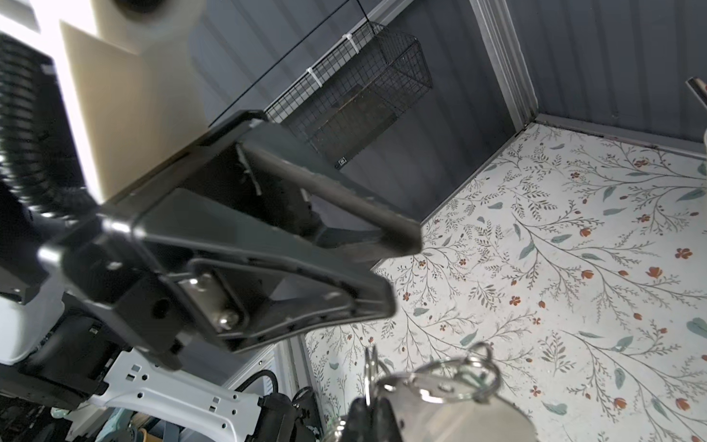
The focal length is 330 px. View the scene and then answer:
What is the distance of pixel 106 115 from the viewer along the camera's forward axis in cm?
10.7

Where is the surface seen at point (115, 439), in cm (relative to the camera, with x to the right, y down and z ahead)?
(-54.9, 47.8, 77.5)

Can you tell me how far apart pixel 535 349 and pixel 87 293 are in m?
0.489

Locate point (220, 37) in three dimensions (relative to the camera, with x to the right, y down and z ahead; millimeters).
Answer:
(-214, -279, 554)

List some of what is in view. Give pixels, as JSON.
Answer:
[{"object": "keyring", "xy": [477, 430]}]

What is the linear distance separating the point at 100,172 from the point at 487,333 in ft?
1.671

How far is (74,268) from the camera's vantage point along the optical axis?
0.105m

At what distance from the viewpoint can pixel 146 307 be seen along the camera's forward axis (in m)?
0.123

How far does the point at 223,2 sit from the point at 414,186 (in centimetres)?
48.9

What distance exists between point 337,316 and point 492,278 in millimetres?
501

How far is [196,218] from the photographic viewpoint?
10.6 centimetres

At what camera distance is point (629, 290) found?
404 millimetres

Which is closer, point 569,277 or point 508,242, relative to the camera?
point 569,277

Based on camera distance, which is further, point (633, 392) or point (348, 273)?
point (633, 392)

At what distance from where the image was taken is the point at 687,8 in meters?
0.398

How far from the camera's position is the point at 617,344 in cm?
37.6

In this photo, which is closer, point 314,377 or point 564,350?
point 564,350

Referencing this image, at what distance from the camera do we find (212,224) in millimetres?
105
